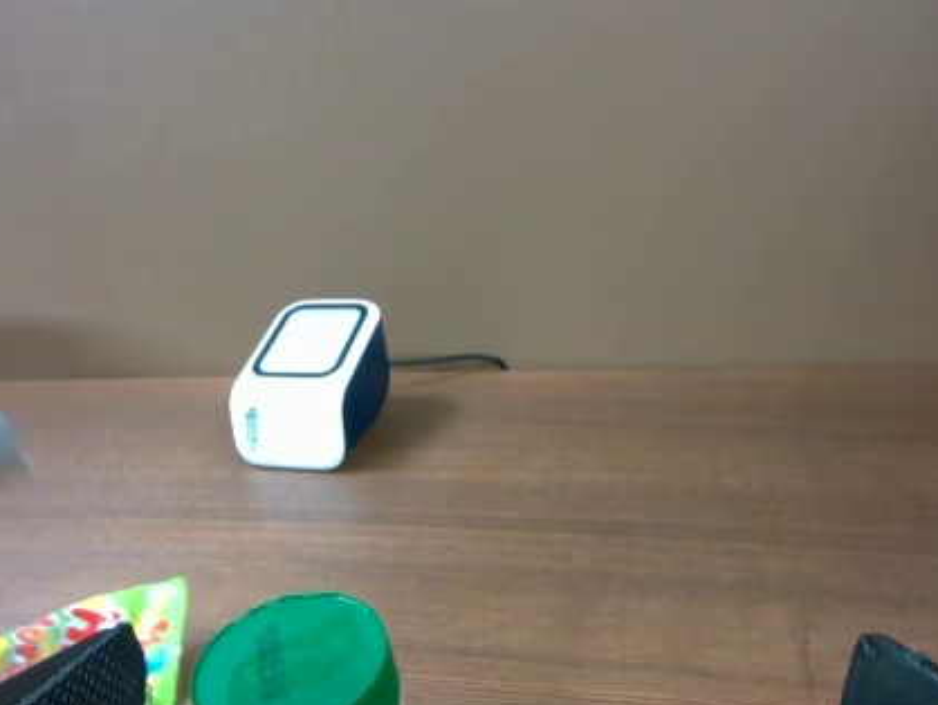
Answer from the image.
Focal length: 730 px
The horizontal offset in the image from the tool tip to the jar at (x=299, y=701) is 6 cm to the left.
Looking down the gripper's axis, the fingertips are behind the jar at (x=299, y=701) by 9 cm.
